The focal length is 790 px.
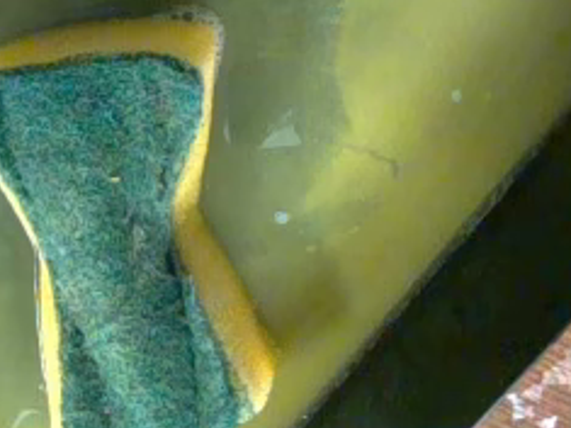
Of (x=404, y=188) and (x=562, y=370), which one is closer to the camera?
(x=404, y=188)

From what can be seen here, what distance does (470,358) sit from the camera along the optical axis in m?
0.181

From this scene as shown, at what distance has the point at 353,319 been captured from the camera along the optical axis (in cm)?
20.4

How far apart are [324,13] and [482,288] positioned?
2.84 inches

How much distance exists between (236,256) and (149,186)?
4.6 cm

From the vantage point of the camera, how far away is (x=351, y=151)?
0.616 feet

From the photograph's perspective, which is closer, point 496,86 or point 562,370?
point 496,86

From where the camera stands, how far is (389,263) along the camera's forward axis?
20.0cm

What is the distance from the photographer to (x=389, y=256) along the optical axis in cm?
19.9

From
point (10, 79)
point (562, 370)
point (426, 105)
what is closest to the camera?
point (10, 79)

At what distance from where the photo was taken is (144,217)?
0.154 metres

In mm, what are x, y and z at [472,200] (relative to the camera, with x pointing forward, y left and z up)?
(197, -44, 4)

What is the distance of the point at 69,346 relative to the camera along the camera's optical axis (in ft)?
0.543

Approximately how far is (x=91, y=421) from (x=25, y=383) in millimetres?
34

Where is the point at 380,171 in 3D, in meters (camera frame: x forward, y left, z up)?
(0.191, -0.022, 0.010)

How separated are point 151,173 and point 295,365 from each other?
0.255 ft

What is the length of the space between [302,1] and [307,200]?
4.7cm

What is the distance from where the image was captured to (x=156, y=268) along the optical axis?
0.529 ft

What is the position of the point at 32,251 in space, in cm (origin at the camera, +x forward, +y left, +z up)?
(18.4, 6.0, -0.9)

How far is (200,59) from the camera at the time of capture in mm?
151

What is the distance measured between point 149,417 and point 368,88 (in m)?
0.088

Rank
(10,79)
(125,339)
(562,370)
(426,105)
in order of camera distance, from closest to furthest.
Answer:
1. (10,79)
2. (125,339)
3. (426,105)
4. (562,370)

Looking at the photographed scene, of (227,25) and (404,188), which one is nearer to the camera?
(227,25)
